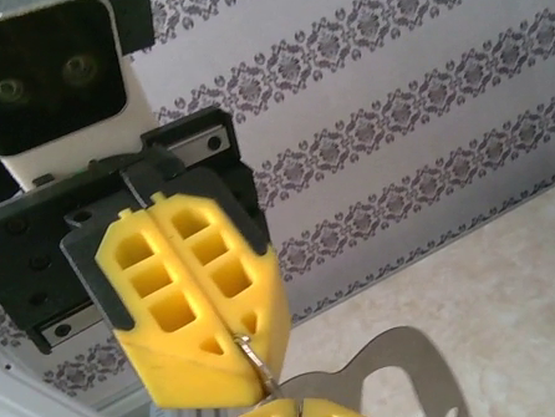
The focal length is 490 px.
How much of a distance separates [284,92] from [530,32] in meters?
0.374

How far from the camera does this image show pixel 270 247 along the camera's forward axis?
0.149m

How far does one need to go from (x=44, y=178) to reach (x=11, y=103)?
4.2 cm

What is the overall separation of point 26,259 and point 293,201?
60.1 cm

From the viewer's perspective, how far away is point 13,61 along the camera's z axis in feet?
0.403

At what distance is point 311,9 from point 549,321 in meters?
0.486

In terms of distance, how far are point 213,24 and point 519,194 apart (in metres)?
0.569

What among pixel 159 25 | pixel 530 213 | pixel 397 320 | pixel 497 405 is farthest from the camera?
pixel 530 213

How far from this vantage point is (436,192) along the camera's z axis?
791 mm

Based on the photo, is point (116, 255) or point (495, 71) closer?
point (116, 255)

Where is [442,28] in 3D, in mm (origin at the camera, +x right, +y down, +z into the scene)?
(230, -250, 685)

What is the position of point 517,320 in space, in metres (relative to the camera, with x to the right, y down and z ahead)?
(0.293, 0.137, 0.577)

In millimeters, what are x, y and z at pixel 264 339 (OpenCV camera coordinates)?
(-3, 35, 131)

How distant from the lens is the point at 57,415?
44.2 cm

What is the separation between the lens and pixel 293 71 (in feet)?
2.208

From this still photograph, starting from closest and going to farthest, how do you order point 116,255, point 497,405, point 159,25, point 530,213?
point 116,255
point 497,405
point 159,25
point 530,213

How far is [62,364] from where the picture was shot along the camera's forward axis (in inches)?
31.33

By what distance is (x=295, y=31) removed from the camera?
65.3 centimetres

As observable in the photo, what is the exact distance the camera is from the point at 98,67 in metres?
0.139

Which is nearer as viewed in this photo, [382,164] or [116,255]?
[116,255]

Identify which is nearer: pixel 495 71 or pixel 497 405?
pixel 497 405

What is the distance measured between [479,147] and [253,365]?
73.8 centimetres

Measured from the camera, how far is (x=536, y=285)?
0.604 m
